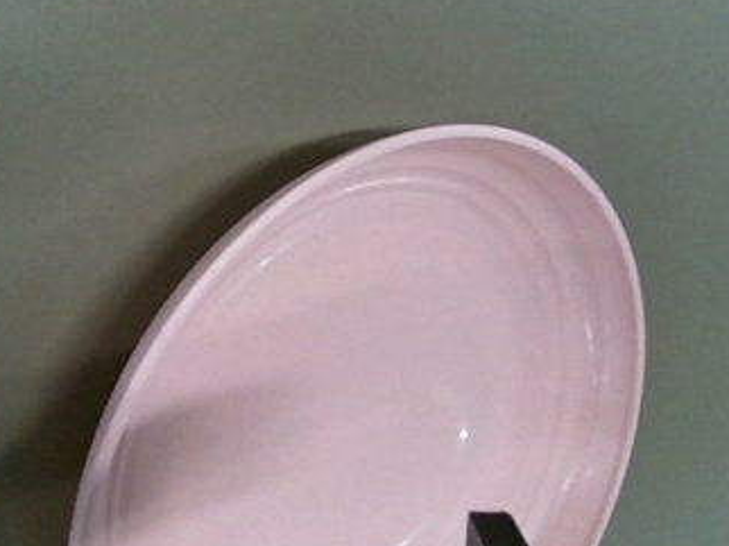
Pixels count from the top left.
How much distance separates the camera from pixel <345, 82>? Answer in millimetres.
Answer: It's about 225 mm away.
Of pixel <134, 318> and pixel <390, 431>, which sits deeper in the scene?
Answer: Pixel <390, 431> is the farther one.
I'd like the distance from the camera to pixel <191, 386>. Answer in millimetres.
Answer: 213 mm.
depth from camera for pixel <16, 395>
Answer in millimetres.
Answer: That's 189 mm.
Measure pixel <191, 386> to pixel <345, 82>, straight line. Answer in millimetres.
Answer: Close to 86 mm.
